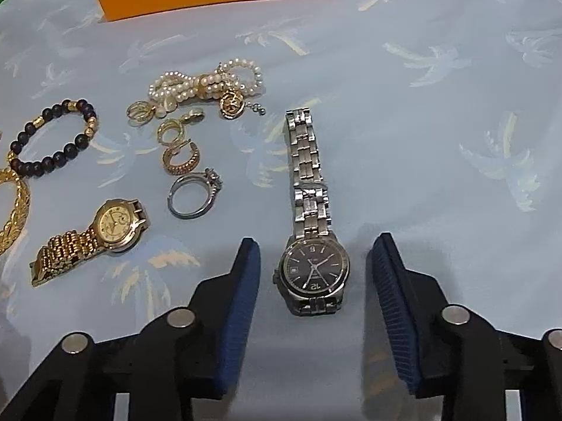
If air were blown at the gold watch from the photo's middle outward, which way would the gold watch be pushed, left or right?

left

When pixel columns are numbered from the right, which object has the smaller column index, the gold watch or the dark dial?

the dark dial

